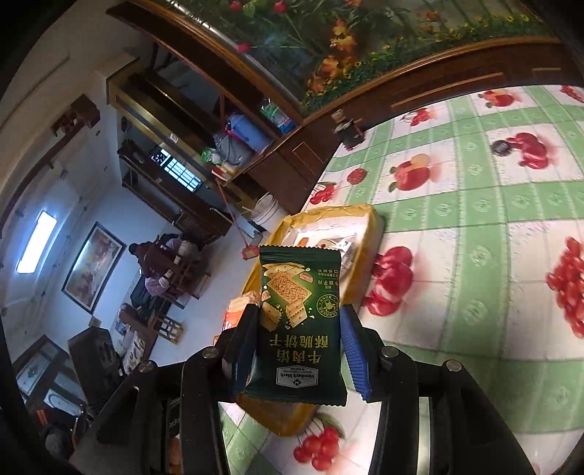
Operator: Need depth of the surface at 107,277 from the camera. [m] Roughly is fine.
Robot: 3.4 m
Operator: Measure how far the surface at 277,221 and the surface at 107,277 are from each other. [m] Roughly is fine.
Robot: 4.1 m
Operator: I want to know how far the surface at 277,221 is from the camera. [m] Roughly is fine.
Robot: 2.0 m
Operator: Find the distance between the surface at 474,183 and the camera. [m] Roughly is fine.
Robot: 0.2 m
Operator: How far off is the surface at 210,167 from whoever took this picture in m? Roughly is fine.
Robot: 1.9 m
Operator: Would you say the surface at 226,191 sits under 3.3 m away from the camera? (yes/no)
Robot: Yes
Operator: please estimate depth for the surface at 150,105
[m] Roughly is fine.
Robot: 1.5 m
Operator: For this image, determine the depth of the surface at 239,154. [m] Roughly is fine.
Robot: 1.6 m
